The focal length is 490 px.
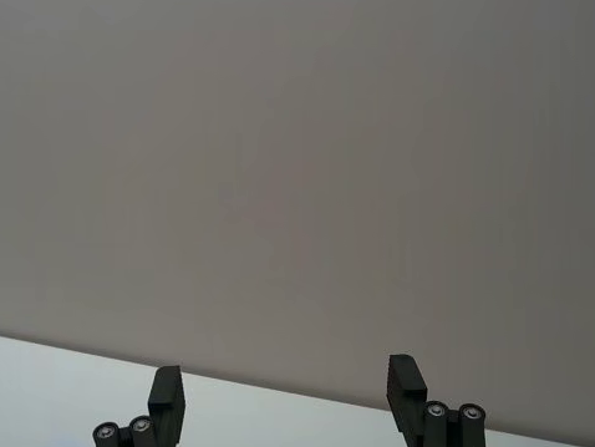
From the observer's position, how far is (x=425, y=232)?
1.333 feet

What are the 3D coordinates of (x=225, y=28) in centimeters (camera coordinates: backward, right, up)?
(-38.5, -5.6, 15.2)

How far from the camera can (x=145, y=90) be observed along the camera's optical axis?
16.32 inches

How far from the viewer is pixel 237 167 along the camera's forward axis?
419 mm

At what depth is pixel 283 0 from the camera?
1.209 feet

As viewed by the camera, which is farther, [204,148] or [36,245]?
[36,245]

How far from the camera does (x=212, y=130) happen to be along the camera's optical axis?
1.354ft

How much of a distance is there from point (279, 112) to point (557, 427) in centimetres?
37.4

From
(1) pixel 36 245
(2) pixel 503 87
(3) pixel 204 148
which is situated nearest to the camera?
(2) pixel 503 87

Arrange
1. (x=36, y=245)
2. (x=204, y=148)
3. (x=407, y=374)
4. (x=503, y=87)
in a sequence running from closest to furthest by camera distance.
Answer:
(x=407, y=374), (x=503, y=87), (x=204, y=148), (x=36, y=245)

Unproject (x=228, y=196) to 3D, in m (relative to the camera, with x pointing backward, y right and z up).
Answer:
(-0.429, -0.061, 0.024)

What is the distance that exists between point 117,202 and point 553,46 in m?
0.373

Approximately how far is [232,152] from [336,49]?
0.118 metres

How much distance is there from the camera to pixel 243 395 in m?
0.447

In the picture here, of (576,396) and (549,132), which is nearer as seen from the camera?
(549,132)

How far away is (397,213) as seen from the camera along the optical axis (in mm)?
405

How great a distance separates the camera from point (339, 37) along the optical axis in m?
0.370

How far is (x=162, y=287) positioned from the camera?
473mm

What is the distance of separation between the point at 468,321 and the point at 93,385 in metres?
0.350

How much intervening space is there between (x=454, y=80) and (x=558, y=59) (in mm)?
67

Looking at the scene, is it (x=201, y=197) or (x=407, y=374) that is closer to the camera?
(x=407, y=374)

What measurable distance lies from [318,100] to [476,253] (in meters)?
0.178

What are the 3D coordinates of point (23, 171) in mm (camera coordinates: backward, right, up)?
(-462, -265, 51)
